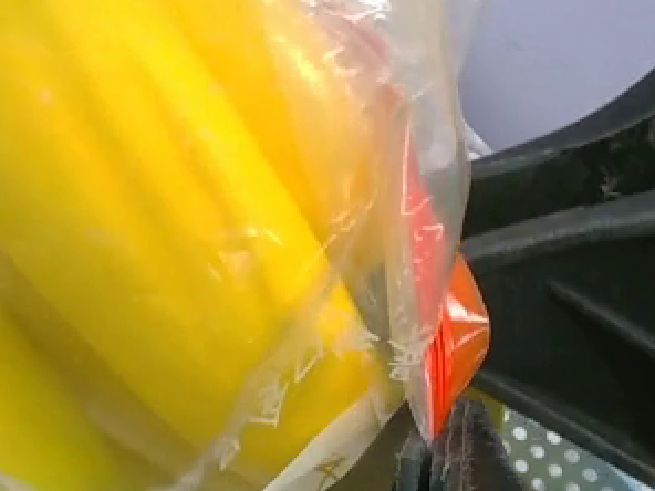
How far is the point at (x=408, y=441) from me, looking through this camera? -> About 11.8 cm from the camera.
Give me the range from the camera to the point at (x=32, y=235). -> I'd say 12.1 cm.
How far into the scene is the point at (x=78, y=171), counting from the camera? -> Looks like 11.8 cm.
At what distance from the camera does the point at (x=45, y=40) appear? -> Approximately 11.6 cm.
Need depth of the point at (x=175, y=211) from the camera. -> It's 12.1 cm away.
Work out how much farther the point at (x=481, y=178) lies from the camera than the point at (x=255, y=341) does. -> by 6.2 cm
